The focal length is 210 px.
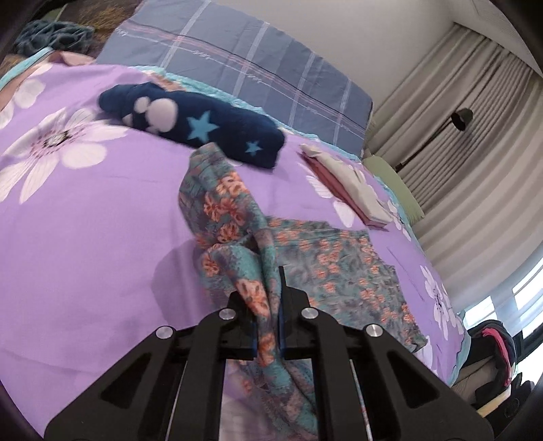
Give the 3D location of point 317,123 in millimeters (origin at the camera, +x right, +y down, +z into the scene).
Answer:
(256, -510, 1003)

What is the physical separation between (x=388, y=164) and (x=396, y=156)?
0.167 metres

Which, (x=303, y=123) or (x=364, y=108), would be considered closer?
(x=303, y=123)

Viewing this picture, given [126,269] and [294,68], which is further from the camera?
[294,68]

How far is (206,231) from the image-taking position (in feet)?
0.445

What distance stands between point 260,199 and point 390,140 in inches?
60.21

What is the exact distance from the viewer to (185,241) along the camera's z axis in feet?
0.633

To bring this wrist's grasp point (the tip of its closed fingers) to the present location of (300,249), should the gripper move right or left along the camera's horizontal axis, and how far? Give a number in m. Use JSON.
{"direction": "right", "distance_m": 0.041}

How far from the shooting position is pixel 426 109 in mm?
1054

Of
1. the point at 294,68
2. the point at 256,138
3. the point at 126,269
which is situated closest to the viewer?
the point at 126,269

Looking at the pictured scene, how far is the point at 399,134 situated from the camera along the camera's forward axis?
1.264m

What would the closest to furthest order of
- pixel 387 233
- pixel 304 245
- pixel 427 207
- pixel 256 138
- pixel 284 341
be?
pixel 284 341 → pixel 304 245 → pixel 256 138 → pixel 387 233 → pixel 427 207

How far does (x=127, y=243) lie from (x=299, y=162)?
18.00 inches

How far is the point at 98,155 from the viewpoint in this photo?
0.191 meters

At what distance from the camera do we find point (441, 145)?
3.231 ft

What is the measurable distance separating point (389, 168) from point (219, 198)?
142.2 centimetres

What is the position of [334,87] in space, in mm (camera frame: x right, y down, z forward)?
(375, -767, 985)

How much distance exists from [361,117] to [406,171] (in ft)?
1.634

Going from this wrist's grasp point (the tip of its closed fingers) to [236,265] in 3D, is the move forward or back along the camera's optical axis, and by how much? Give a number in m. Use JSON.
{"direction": "back", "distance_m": 0.032}

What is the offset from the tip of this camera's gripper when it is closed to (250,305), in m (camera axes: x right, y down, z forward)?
(-0.008, 0.002, -0.045)

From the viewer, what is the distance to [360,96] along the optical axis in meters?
1.088

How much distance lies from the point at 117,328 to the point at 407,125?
1782 millimetres

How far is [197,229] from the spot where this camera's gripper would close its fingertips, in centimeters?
5.8

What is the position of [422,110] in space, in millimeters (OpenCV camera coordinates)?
(1140, -823, 1086)

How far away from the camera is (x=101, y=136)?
8.62 inches

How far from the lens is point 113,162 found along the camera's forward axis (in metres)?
0.200

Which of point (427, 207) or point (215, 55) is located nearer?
point (215, 55)
